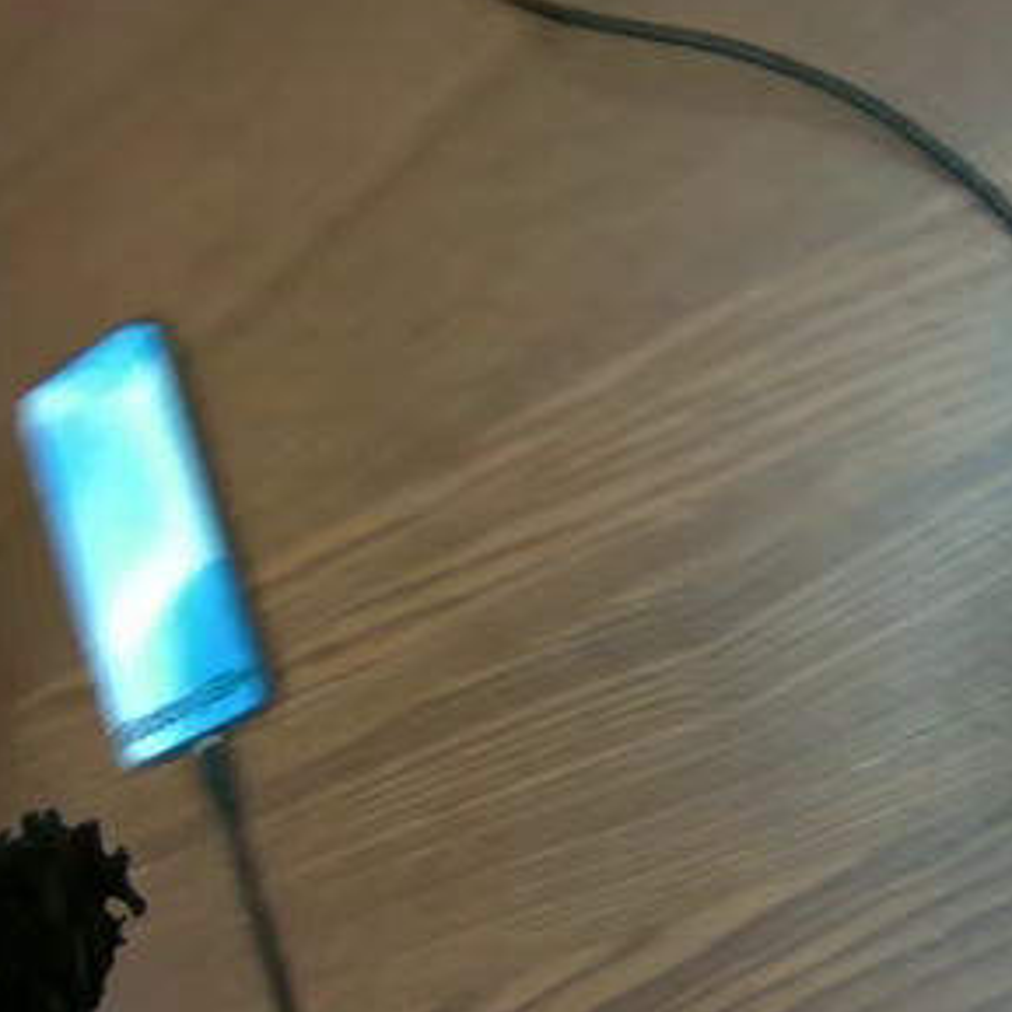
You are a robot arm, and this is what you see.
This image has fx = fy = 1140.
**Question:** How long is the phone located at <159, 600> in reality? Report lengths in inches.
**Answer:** ~6.2in

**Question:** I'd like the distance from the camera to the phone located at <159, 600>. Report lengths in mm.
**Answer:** ~421mm

